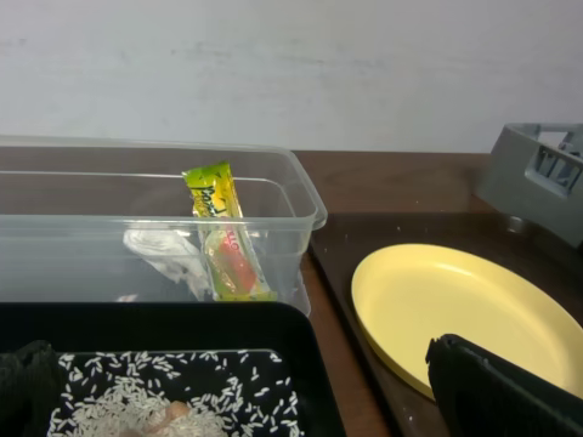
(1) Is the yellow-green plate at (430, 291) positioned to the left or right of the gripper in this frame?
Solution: Right.
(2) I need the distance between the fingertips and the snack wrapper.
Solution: Approximately 196mm.
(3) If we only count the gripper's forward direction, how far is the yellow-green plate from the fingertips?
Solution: Approximately 228mm.
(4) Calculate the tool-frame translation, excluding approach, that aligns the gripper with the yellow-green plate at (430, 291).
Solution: Right 176mm, then down 149mm.
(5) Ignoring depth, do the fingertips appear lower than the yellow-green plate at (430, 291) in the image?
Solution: Yes.
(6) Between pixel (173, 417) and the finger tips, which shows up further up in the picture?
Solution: The finger tips.
